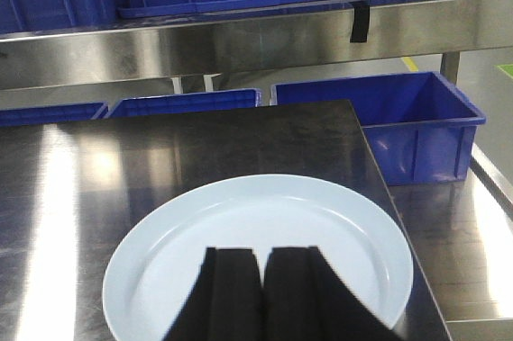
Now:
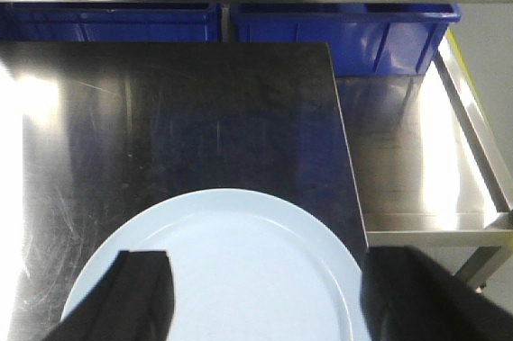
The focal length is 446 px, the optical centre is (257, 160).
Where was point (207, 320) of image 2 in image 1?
hidden
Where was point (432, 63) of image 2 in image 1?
[469, 168]
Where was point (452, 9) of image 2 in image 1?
[475, 113]
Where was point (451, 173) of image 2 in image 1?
[511, 264]
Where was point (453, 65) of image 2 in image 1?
[492, 168]
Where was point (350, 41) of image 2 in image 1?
[383, 150]
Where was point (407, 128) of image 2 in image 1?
[455, 225]
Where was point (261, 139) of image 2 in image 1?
[293, 156]
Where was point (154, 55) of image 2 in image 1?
[202, 118]
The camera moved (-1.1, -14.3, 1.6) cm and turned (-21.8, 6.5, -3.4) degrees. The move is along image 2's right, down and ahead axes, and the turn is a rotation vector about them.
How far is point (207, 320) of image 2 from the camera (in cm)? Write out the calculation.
Match in image 1: hidden, so can't triangulate
Depth ≈ 27.8 cm
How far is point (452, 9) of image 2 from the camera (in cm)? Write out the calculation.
Match in image 1: (475, 113)
Lens distortion: small
With the camera's turn undone = (475, 113) rotated by (21.8, -6.5, 3.4) degrees = (443, -54)
Disparity in y = -54 - 9 = -63 px
Pixels from centre = -54 - 160 = -214 px
Depth = (focal length * move down - pixels from centre * move ahead) / disparity = (446 * (-14.3) - (-214) * 1.6) / (-63) = (-6377.8 - (-342.4)) / (-63) = -6035.4 / (-63) = 95.8 cm
